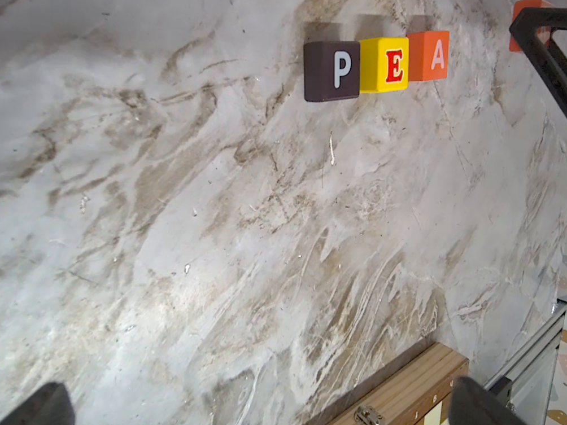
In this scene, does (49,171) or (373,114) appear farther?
(373,114)

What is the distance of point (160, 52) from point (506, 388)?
0.564 m

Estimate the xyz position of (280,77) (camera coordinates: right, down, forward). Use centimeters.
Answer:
(-0.2, -6.8, 19.9)

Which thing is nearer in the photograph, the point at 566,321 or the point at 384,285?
the point at 384,285

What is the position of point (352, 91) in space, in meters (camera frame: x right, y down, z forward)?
(0.038, -0.064, 0.214)

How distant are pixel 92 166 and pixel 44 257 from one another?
0.038 m

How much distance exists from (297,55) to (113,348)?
164mm

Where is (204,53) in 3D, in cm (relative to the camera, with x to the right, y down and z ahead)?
(-3.7, -6.9, 16.9)

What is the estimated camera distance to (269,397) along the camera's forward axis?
251 millimetres

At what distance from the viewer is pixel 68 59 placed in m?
0.135

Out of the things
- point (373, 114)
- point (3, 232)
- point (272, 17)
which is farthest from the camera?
point (373, 114)

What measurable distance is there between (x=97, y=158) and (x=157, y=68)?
4.4cm

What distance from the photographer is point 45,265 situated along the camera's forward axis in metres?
0.148

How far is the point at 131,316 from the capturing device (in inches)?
6.96

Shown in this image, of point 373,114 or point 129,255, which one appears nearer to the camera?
point 129,255

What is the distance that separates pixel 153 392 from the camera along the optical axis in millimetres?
195

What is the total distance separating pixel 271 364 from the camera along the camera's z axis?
24.6 cm

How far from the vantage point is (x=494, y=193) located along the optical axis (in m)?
0.397

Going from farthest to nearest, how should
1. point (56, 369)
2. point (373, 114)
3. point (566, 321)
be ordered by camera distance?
1. point (566, 321)
2. point (373, 114)
3. point (56, 369)

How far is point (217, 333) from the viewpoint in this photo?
8.34 inches

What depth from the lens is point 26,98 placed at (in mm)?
130

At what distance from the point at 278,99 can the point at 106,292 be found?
122 millimetres
